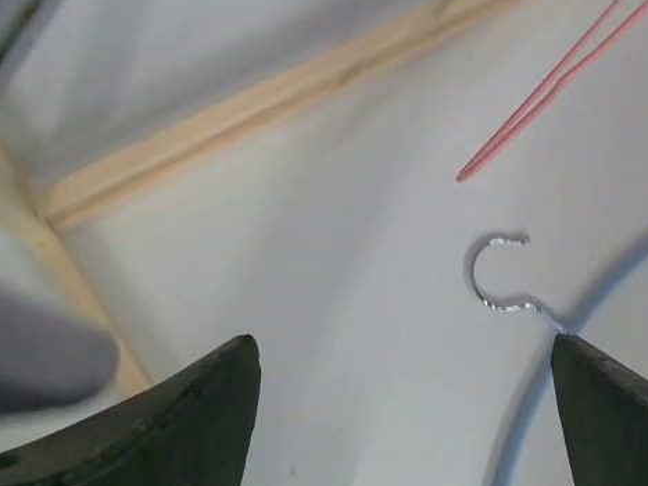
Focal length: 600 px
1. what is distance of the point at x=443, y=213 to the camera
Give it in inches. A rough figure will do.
15 inches
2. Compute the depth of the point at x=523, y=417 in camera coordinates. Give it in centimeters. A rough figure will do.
36 centimeters
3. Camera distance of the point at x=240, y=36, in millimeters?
387 millimeters
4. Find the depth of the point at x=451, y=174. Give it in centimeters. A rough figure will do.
39 centimeters
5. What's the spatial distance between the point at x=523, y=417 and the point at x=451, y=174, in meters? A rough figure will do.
0.16 meters
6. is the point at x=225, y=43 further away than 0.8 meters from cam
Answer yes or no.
no
